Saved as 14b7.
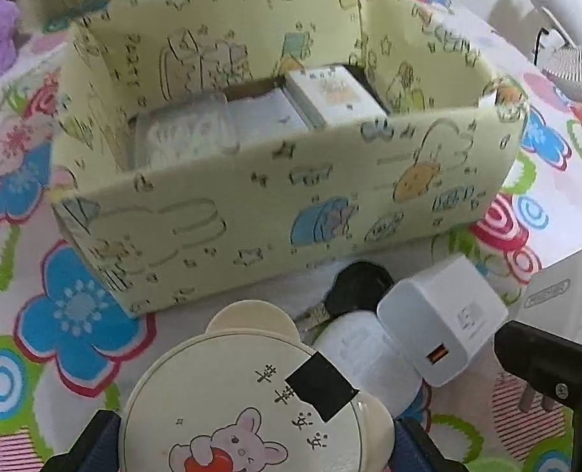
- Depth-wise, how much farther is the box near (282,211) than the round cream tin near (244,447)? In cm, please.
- 5.0 centimeters
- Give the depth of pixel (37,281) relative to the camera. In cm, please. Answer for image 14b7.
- 19.8 centimeters
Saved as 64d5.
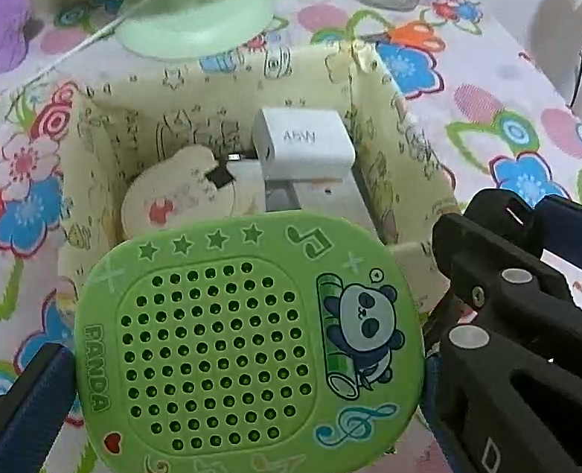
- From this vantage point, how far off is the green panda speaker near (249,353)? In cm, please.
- 11.0 centimeters
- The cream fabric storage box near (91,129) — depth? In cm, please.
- 25.7 centimeters
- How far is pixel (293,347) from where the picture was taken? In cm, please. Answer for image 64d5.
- 11.2 centimeters
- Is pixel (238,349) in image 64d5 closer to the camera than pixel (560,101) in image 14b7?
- yep
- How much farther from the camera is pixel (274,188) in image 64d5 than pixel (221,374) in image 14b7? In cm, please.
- 19.5 centimeters
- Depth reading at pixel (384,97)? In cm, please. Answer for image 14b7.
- 25.5 centimeters
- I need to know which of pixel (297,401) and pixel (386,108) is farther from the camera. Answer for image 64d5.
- pixel (386,108)
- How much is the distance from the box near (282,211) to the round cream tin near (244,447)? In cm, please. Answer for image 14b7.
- 8.5 centimeters
